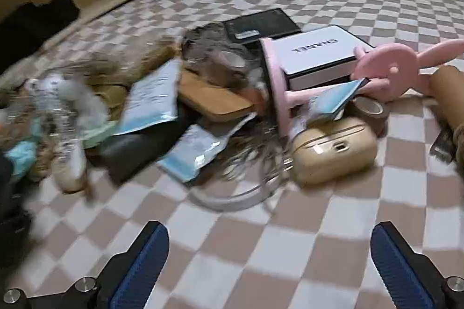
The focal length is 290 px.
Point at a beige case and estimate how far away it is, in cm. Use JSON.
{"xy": [333, 152], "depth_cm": 21.5}
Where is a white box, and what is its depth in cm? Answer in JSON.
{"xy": [319, 55], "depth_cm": 29.4}
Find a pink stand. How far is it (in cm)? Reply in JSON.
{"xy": [281, 87], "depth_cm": 22.6}
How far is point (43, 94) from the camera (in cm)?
27.7
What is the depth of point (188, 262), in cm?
19.1
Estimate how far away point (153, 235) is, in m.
0.099
